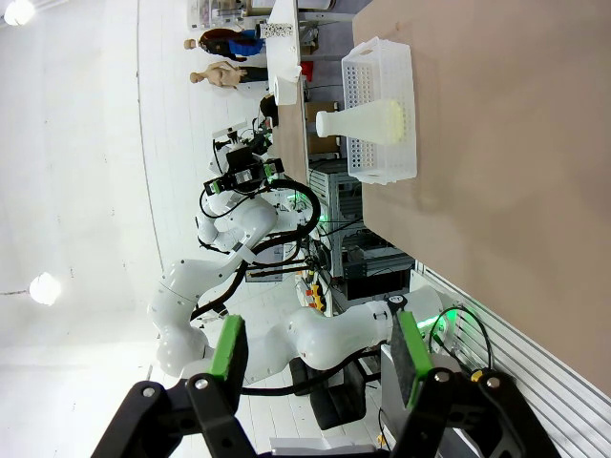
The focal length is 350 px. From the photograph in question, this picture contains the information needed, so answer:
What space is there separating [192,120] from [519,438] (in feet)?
15.244

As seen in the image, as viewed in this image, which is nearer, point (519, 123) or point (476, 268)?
point (519, 123)

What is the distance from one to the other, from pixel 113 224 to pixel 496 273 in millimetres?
4663

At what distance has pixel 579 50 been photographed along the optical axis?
0.810 ft

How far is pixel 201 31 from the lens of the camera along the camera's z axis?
3911mm

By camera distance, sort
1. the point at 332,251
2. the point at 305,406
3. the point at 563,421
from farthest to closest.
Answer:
1. the point at 305,406
2. the point at 332,251
3. the point at 563,421

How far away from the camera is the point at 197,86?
4.079 m

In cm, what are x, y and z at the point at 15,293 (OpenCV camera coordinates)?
(-436.7, 87.5, 377.0)

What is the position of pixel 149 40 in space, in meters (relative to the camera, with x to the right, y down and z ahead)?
(-2.104, -2.580, 3.734)

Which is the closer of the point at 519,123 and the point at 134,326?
the point at 519,123

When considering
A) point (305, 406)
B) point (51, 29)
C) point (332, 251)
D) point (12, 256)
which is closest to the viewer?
point (332, 251)

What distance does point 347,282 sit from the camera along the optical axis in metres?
2.312

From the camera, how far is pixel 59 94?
11.481 ft

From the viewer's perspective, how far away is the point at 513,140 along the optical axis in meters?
0.391

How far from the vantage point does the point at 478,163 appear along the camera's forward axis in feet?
1.543

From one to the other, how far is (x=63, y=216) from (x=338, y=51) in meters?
4.073

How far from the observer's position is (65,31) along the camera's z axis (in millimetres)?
3293

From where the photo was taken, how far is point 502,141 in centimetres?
41.1

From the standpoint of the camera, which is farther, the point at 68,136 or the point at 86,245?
the point at 86,245

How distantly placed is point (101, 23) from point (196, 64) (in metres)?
1.578

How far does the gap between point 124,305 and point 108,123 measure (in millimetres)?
2520

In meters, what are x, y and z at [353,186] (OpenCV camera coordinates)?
(0.270, -0.285, 2.011)

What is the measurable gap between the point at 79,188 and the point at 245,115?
8.084 ft
